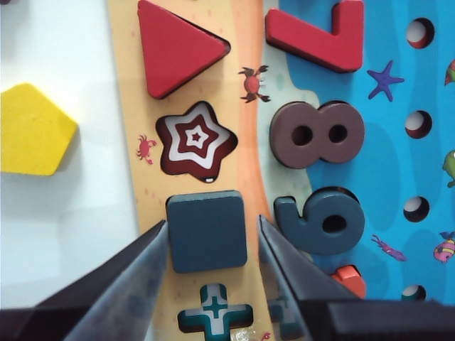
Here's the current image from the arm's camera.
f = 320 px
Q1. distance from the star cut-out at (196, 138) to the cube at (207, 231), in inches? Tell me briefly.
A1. The estimated distance from the cube at (207, 231) to the star cut-out at (196, 138) is 1.6in.

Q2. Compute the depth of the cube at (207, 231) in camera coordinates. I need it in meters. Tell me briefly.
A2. From the viewpoint of this photo, the cube at (207, 231) is 0.132m away.

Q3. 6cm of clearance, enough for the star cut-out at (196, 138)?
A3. yes

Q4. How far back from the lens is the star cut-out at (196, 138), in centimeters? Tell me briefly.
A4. The star cut-out at (196, 138) lies at roughly 14.2cm from the camera.

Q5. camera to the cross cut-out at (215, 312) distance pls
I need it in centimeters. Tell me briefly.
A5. The distance from the camera to the cross cut-out at (215, 312) is 15.2cm.

